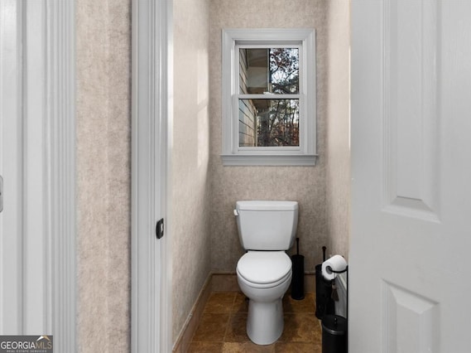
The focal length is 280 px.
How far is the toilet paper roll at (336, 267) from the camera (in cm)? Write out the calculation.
Edge pixels: (322, 275), (345, 259)
Physical size: about 13.1 cm
Size in pixels = sqrt((345 - 322)^2 + (275 - 259)^2) = 28 px
Depth = focal length * physical size / size in pixels = 280 * 13.1 / 28 = 131.0 cm
